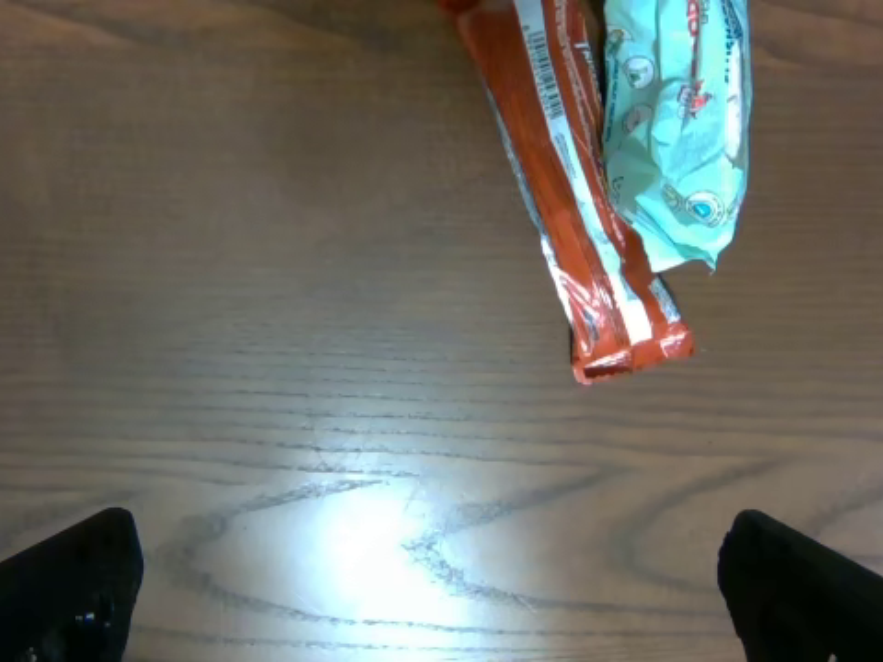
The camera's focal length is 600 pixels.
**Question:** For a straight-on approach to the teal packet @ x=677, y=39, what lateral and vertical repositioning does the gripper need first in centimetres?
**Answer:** 8.6 right / 7.3 up

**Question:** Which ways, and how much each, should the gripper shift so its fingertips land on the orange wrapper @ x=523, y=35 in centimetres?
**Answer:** 3.5 right / 7.4 up / 16.8 forward

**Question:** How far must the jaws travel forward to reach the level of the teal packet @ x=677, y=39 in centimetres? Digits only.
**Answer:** 15.7

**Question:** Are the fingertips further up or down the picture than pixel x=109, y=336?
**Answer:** down

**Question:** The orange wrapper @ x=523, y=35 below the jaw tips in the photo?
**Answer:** no

